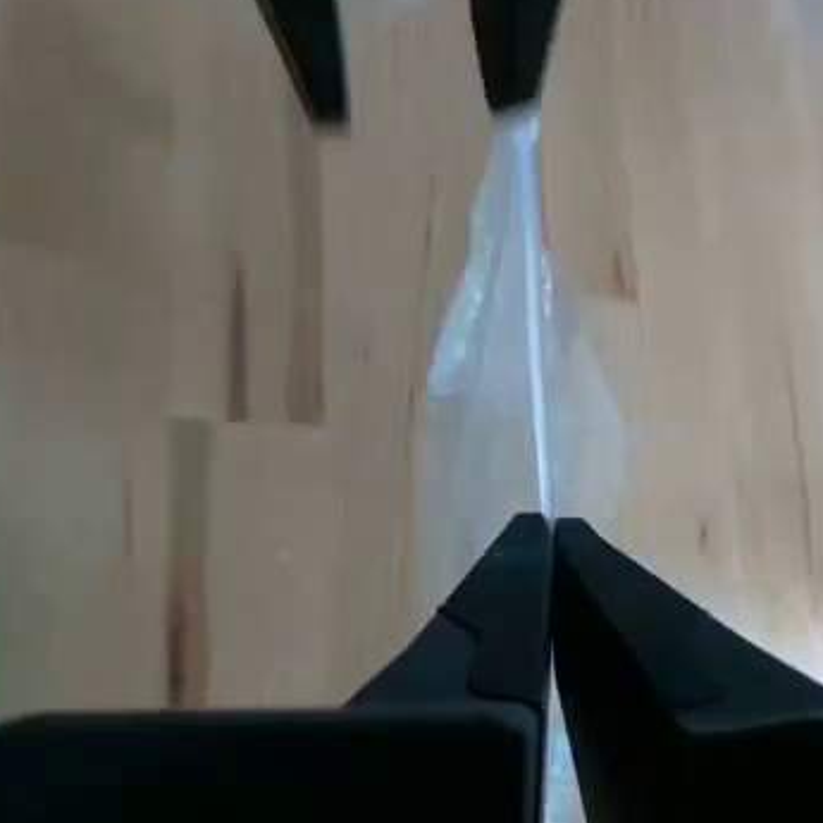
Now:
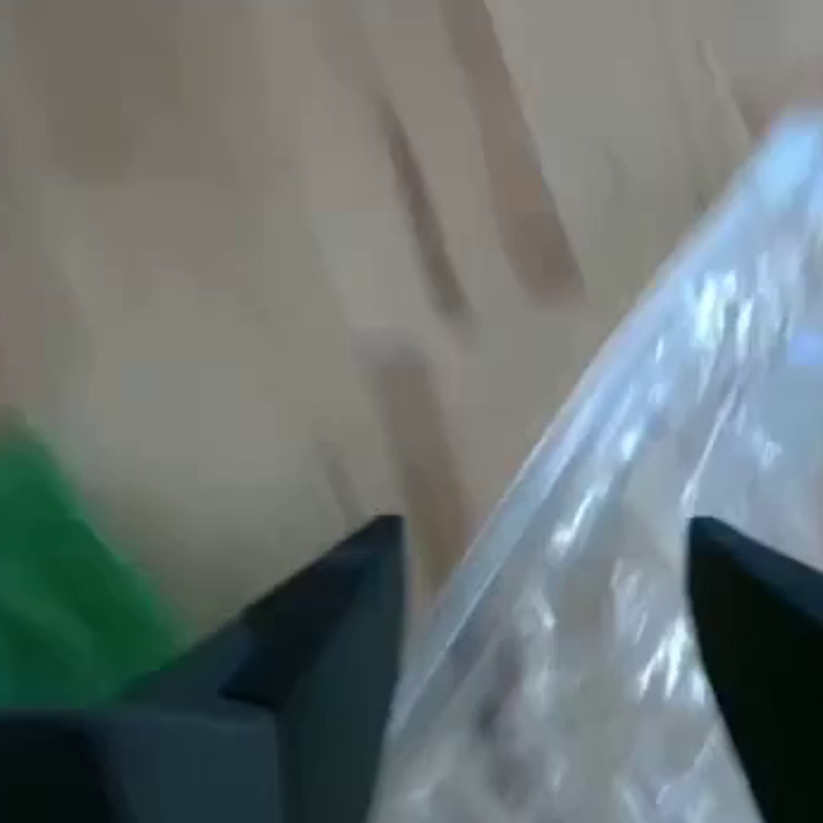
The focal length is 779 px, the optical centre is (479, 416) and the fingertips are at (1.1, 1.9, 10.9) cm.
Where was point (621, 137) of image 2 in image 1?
[375, 336]
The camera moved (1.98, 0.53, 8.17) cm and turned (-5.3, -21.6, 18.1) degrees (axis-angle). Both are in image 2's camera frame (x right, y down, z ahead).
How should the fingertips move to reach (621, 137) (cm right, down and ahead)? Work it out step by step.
Same point in image 1: (375, 336)
Lens distortion: small
With the camera's turn undone = (375, 336) rotated by (5.3, 21.6, -18.1) degrees = (636, 251)
Disparity in y = 251 - 137 = 114 px
Pixels from centre = 251 - 416 = -165 px
Depth = (focal length * move down - pixels from centre * move ahead) / disparity = (779 * 0.53 - (-165) * 8.17) / 114 = (412.87 - (-1348.05)) / 114 = 1760.92 / 114 = 15.4 cm
Right of the camera = (x - centre x) * depth / focal length = (621 - 479) * 15.4 / 779 = 2.8 cm
Down from the camera = (y - centre y) * depth / focal length = (137 - 416) * 15.4 / 779 = -5.5 cm
From the fingertips = (right, down, depth) - fingertips = (2.8, -5.5, 15.4) - (1.1, 1.9, 10.9) = (1.7, -7.4, 4.5) cm
Between the fingers? no
